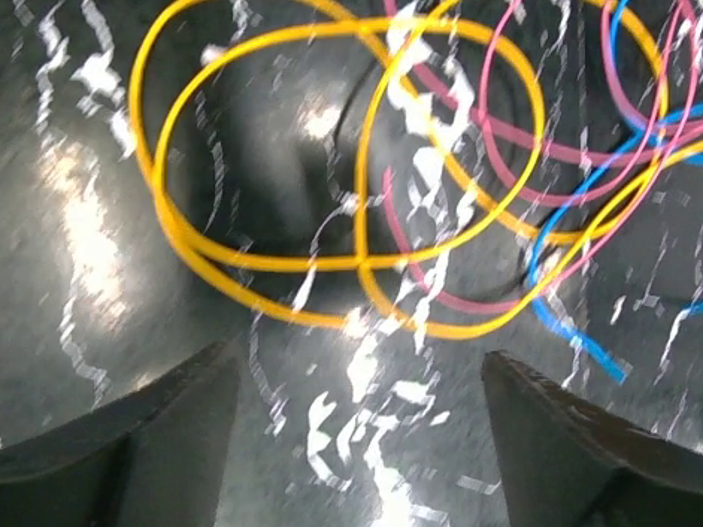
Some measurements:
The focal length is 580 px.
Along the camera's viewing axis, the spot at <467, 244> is 19.4cm out.
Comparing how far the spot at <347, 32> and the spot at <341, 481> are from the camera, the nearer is the spot at <347, 32>.
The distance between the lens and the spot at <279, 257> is 18.3cm.
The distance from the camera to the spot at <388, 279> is 19.2cm.
